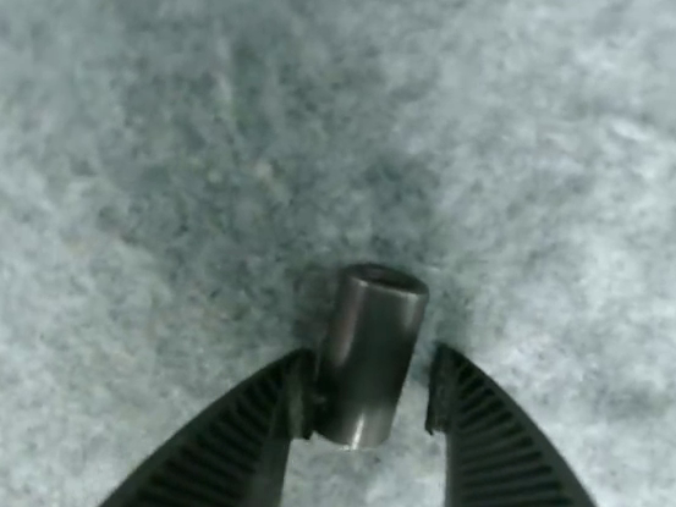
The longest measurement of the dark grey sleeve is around 3.6 cm.
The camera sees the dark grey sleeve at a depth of 10.3 cm.
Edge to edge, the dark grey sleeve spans 1.7 cm.
